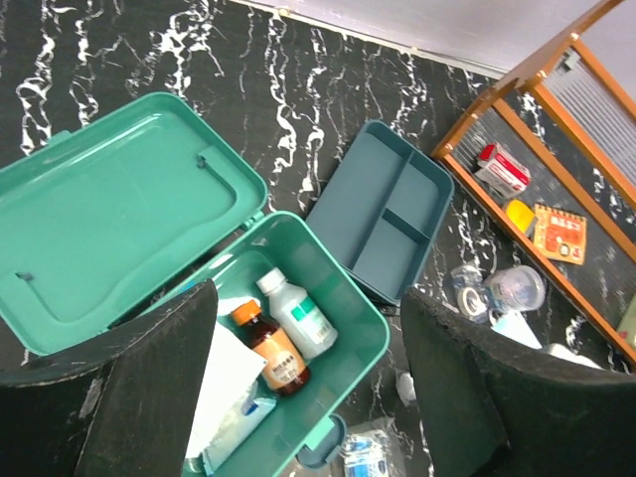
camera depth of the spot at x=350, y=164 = 52.1 cm
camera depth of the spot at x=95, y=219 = 33.0 cm
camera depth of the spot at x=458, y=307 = 53.1 cm
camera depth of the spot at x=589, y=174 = 70.7 cm
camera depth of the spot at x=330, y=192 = 49.8 cm
